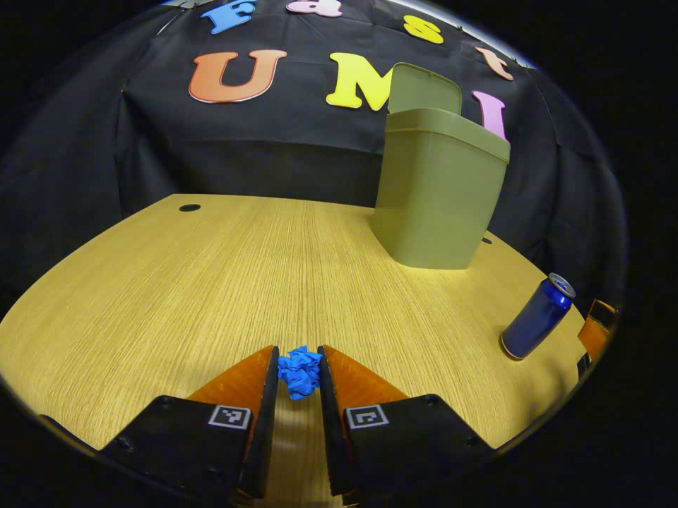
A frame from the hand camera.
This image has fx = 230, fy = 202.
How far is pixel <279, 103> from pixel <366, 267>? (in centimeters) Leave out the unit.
55.1

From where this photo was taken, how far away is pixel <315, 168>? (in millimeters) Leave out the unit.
587

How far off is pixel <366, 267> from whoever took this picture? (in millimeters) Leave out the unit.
323

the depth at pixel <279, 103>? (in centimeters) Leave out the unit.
47.6

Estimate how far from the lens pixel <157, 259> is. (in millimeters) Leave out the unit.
230

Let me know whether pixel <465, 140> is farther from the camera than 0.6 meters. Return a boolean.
False

